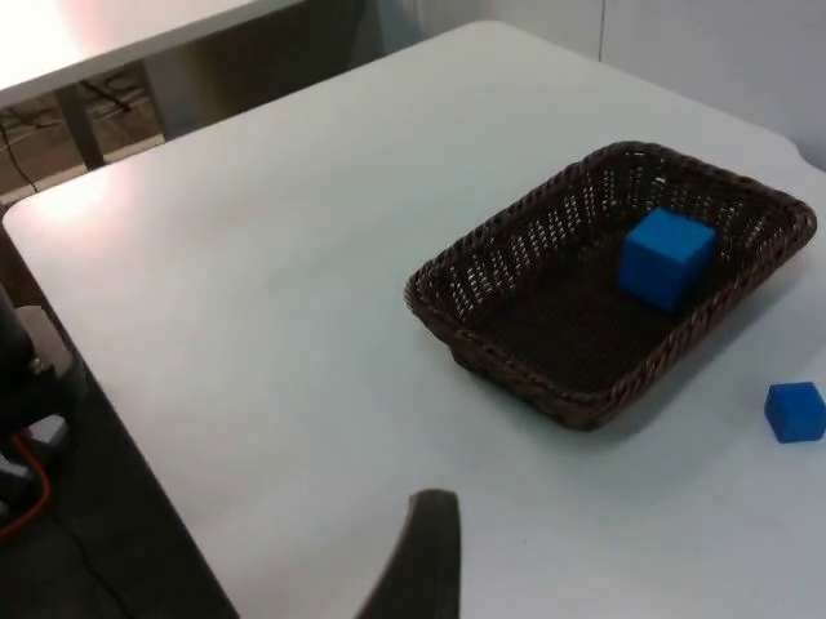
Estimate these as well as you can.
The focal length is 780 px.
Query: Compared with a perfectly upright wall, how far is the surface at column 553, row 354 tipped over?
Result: 89°.
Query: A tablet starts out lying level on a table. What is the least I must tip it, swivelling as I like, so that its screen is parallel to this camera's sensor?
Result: 49°.
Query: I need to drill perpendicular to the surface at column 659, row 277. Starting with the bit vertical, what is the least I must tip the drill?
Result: 90°.
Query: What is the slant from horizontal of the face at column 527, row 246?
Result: 76°.
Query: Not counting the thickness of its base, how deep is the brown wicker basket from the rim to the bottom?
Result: 6 cm.
